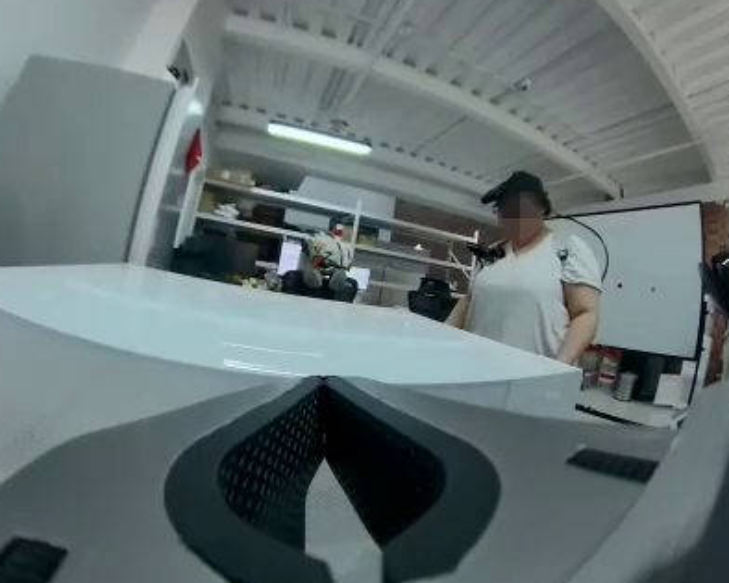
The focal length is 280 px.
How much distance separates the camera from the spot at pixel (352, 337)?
0.21 metres.
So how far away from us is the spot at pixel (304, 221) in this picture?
4.52 metres.
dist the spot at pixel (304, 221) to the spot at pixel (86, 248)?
4.19 metres.
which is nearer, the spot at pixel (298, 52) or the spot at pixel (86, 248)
The spot at pixel (86, 248).
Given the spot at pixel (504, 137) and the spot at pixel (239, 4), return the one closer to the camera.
The spot at pixel (239, 4).
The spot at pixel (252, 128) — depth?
3.25 metres.
